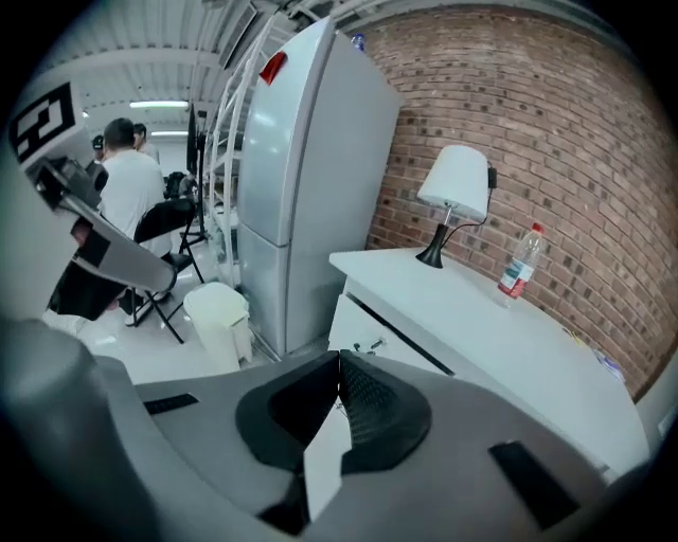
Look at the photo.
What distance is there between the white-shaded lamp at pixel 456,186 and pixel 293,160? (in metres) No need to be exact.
0.43 m

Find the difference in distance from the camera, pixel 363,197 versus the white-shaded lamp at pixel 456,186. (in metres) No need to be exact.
0.39 m

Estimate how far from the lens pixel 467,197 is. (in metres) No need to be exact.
0.31 m

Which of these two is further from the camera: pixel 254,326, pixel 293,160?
pixel 254,326

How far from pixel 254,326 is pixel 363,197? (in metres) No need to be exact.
0.96 m

